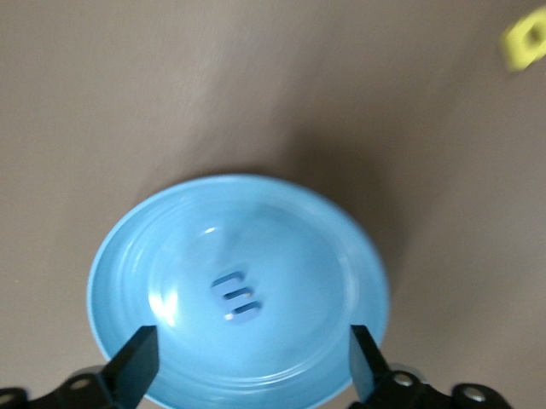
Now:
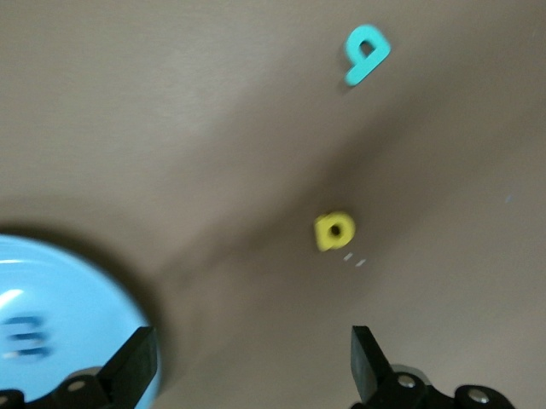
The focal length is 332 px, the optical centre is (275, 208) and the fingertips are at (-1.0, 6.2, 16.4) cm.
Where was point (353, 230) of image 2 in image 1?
out of view
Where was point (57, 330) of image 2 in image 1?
[259, 280]
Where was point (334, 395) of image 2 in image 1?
out of view
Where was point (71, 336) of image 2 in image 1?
[277, 281]
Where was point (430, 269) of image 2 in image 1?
out of view
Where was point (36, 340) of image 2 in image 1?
[247, 294]
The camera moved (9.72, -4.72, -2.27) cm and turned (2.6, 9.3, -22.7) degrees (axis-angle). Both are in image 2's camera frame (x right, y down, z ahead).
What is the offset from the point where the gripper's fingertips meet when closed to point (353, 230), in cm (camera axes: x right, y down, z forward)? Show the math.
Same point in image 1: out of view, so can't triangulate
Depth ≈ 24.2 cm
Right of the camera = (x − centre x) × depth ÷ focal length = (353 − 275) × 24.2 ÷ 332 = 5.7 cm
Down from the camera = (y − centre y) × depth ÷ focal length = (230 − 208) × 24.2 ÷ 332 = 1.6 cm
From the fingertips = (right, down, depth) − fingertips = (5.7, 1.6, 24.2) − (-1.0, 6.2, 16.4) = (6.7, -4.6, 7.8) cm
Between the fingers? no
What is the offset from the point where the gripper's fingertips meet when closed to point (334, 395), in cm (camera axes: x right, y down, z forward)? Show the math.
Same point in image 1: out of view, so can't triangulate
Depth ≈ 28.7 cm
Right of the camera ≈ 5.2 cm
Down from the camera ≈ 16.4 cm
From the fingertips = (right, down, depth) − fingertips = (5.2, 16.4, 28.7) − (-1.0, 6.2, 16.4) = (6.2, 10.2, 12.3) cm
Between the fingers? no
